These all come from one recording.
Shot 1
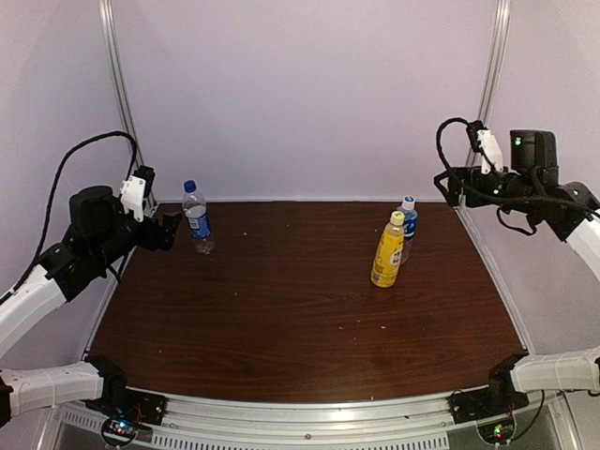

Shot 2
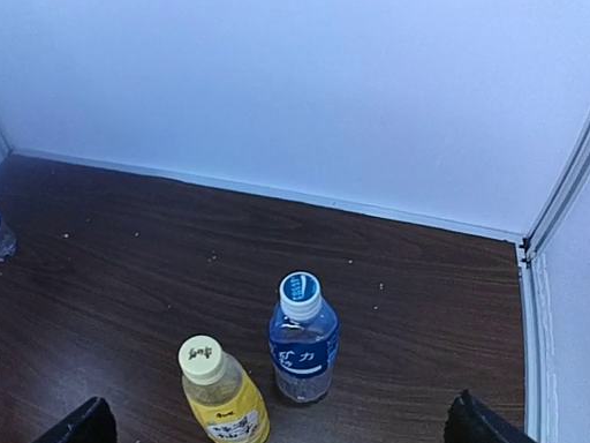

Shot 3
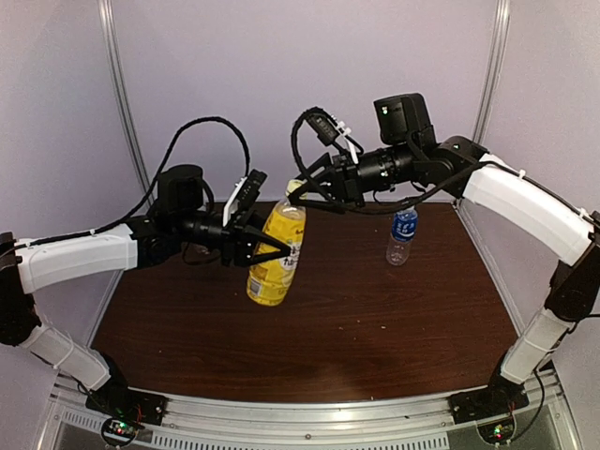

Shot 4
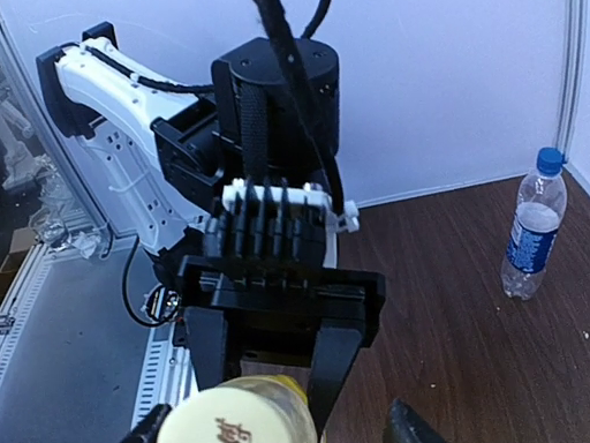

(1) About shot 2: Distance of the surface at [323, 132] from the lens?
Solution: 56.9 centimetres
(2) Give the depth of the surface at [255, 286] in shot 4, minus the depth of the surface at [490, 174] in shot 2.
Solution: -36.5 centimetres
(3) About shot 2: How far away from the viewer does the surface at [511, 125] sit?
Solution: 47.1 centimetres
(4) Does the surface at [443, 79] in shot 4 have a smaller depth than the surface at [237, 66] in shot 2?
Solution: no
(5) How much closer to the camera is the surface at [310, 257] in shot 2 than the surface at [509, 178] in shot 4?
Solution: 12.7 centimetres
